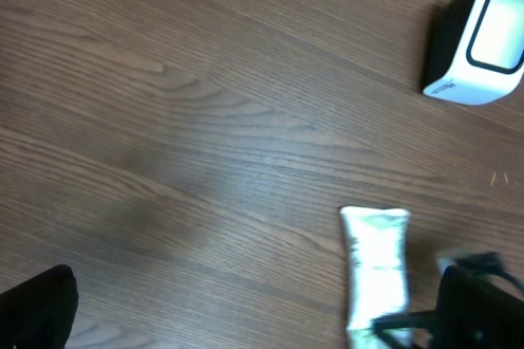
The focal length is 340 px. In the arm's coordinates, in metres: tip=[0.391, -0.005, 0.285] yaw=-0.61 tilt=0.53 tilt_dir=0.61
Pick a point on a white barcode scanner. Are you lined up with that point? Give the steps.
White barcode scanner: at (490, 24)
Where the gripper would land: (198, 203)
Error right in the picture ~ 0.299 m
Error up in the picture ~ 0.193 m
Picture right, in the arm's axes = (cos(yaw), sin(yaw)) = (cos(-0.61), sin(-0.61)) = (0.820, -0.573)
Picture up, in the arm's axes = (-sin(yaw), cos(yaw)) = (0.573, 0.820)
Move = error right * picture right + error up * picture up = 0.299 * (0.820, -0.573) + 0.193 * (0.573, 0.820) = (0.356, -0.013) m
New position = tip + move = (0.391, -0.005) + (0.356, -0.013) = (0.747, -0.018) m
Length of the move = sqrt(0.356**2 + (-0.013)**2) = 0.356 m
Lined up (within 0.02 m)? 0.356 >= 0.02, so no
